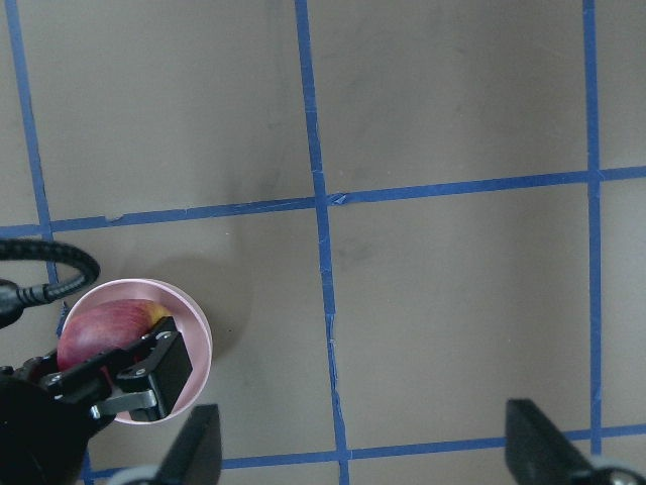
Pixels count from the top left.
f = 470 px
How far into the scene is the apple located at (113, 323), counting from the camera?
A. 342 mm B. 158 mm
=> A. 342 mm
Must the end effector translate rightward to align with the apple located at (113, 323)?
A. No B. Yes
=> A. No
